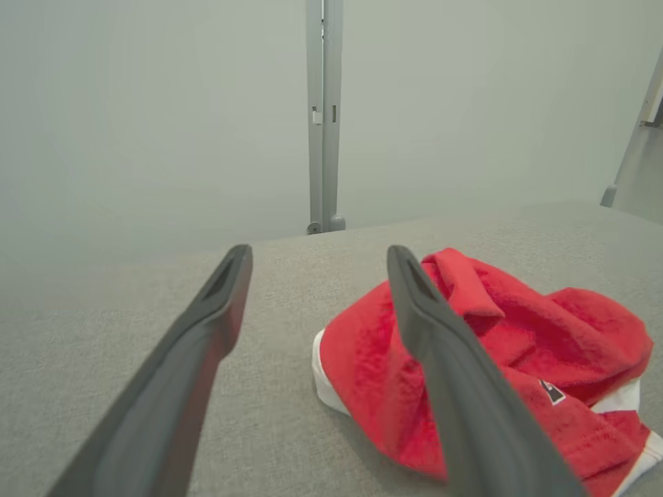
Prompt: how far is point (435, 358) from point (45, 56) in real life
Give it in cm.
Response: approximately 72.5 cm

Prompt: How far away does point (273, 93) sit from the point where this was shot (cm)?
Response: approximately 64.5 cm

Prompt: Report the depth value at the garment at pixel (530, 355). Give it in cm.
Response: approximately 22.7 cm

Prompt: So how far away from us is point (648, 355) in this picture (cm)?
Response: approximately 22.5 cm

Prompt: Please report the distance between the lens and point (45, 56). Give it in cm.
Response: approximately 49.1 cm

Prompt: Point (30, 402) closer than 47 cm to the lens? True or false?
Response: true

